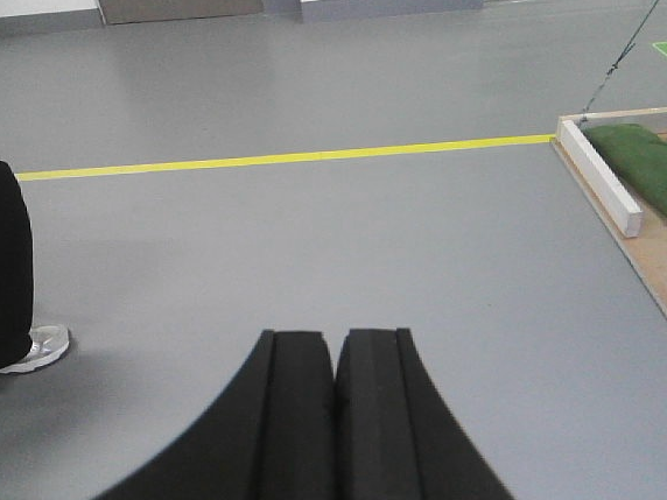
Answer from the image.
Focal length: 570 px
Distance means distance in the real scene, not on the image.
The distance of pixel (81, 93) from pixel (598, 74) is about 87 inches.
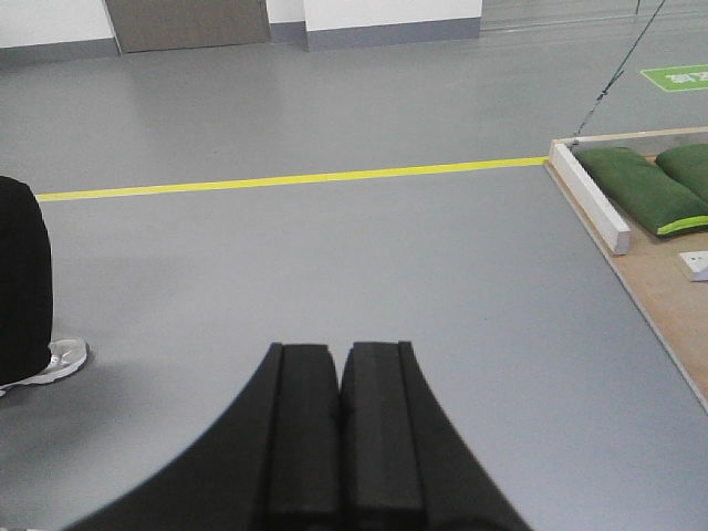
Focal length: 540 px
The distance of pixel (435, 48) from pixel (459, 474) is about 123 inches.
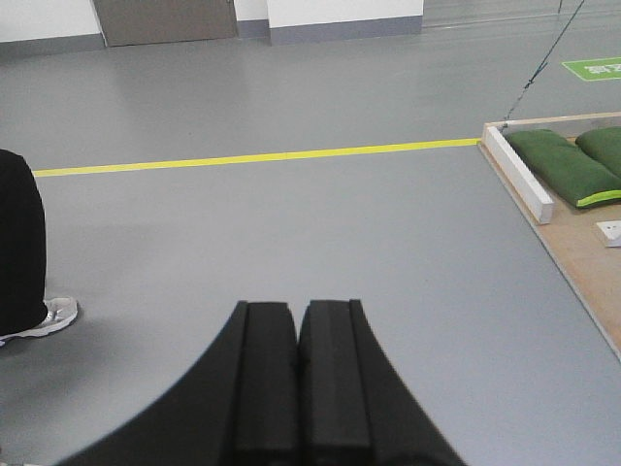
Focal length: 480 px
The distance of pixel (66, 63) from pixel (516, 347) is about 127 inches.
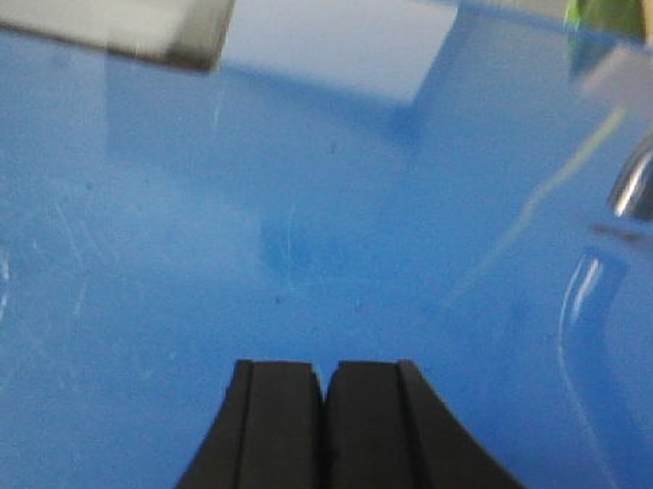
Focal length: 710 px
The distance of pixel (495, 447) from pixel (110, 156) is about 8 inches.
